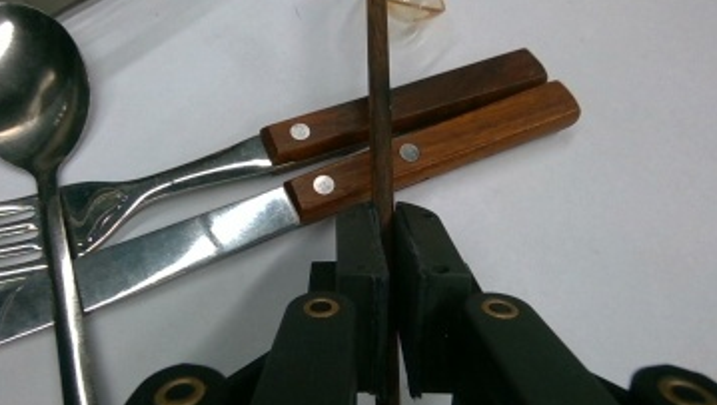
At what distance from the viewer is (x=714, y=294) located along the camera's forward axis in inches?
5.20

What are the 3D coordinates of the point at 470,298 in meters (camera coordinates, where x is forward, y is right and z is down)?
(0.073, 0.019, 0.016)

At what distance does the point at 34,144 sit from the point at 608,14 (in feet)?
0.70

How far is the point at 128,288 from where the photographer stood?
0.11 metres

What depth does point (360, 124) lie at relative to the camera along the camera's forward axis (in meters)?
0.13

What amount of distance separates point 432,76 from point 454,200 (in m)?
0.04

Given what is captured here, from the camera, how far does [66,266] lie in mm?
109

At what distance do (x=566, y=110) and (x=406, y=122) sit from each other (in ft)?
0.17

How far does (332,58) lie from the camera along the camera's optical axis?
15.5cm

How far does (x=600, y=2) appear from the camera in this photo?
0.19 meters

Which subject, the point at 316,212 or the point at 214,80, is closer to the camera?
the point at 316,212

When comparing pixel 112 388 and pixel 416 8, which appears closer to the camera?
pixel 112 388

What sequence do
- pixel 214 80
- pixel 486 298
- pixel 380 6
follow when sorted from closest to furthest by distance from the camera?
pixel 486 298, pixel 380 6, pixel 214 80

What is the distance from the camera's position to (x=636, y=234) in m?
0.14

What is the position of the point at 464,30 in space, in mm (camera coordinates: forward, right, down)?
(169, 41, -66)

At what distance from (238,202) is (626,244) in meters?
0.12

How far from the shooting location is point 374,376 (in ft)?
0.25

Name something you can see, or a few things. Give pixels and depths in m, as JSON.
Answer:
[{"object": "metal spoon", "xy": [16, 74], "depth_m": 0.121}, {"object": "thin brown chopstick", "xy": [378, 92], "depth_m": 0.121}, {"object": "knife", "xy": [432, 146], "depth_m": 0.131}]
